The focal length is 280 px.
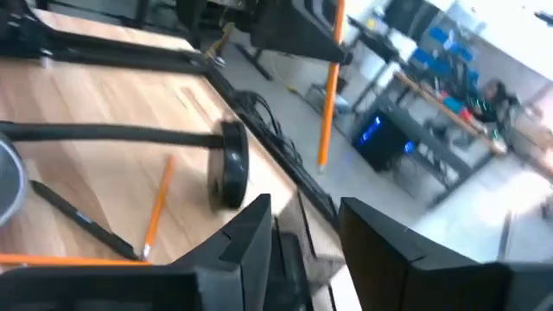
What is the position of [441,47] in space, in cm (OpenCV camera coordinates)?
(197.0, -132.2, 341.7)

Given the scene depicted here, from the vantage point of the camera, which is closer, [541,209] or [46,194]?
[46,194]

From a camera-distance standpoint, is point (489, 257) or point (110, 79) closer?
point (110, 79)

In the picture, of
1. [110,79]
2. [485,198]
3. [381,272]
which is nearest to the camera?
[381,272]

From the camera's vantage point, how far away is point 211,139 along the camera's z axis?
14.83 inches

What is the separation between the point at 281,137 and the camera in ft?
1.921

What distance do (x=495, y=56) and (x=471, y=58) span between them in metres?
0.240

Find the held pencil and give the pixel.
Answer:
(329, 95)

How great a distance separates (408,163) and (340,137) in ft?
2.676

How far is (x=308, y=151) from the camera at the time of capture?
2.468 meters

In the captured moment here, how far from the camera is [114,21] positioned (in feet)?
8.546

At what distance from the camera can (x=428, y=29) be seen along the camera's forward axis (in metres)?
2.874

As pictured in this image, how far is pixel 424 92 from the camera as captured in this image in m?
2.743

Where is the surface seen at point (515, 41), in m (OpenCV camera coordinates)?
(2.721, -1.323, 3.232)

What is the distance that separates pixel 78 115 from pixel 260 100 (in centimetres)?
35.5

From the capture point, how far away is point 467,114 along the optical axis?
106.49 inches

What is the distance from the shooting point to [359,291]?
0.275ft

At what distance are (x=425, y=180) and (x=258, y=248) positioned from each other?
11.198ft
